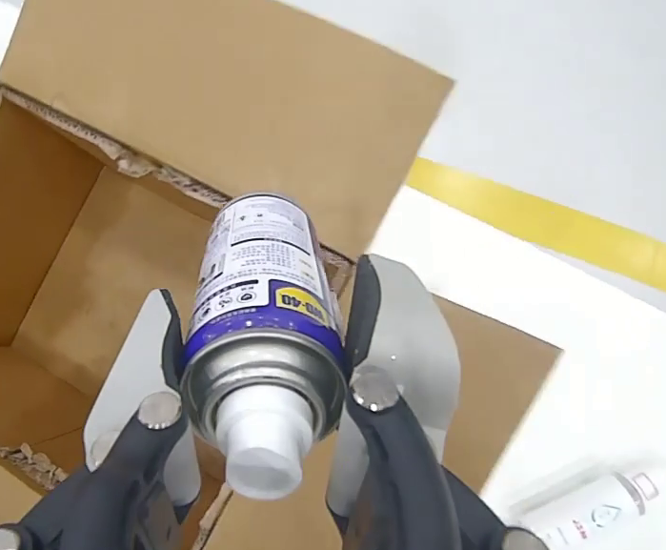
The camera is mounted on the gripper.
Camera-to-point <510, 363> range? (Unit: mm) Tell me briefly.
Relative to the camera, point <510, 363> sits at a depth of 225 mm.
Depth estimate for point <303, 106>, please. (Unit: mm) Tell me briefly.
In camera coordinates, point <303, 106> has a depth of 281 mm.
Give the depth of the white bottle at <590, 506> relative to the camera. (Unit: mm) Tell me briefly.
The white bottle at <590, 506> is at a depth of 380 mm.
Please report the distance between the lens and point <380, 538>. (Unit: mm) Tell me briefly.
The estimated depth of point <380, 538> from the camera is 73 mm.
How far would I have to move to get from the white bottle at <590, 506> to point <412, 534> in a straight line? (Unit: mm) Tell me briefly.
The distance from the white bottle at <590, 506> to point <412, 534> is 395 mm.
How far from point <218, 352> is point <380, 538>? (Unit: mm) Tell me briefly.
The direct distance between point <380, 538> and point <218, 352> works out to 51 mm.
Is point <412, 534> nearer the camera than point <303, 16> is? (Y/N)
Y
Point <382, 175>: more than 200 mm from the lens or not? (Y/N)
Y
